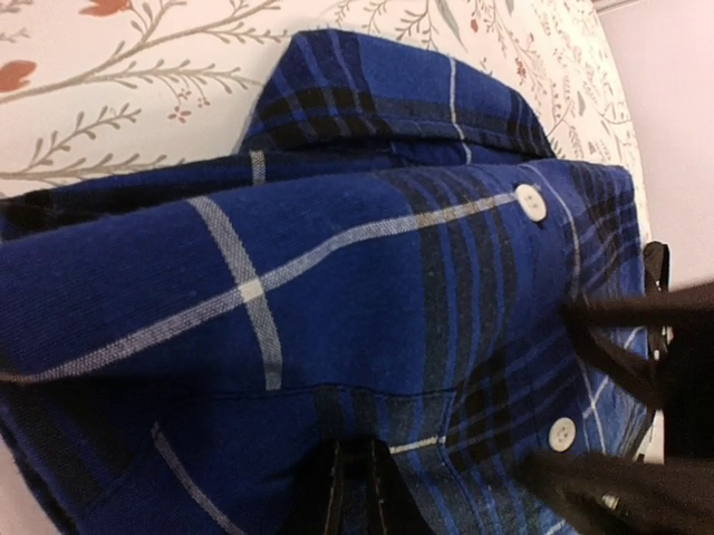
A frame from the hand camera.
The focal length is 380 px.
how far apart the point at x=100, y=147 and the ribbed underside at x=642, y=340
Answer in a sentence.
I can't see the ribbed underside here.

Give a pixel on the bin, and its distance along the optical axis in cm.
I don't see any bin in this image.

Give the pixel coordinates of a plaid cloth.
x=335, y=278

Looking at this photo, what's the depth of the point at x=339, y=126? Tell me briefly.
9.3 cm or so.

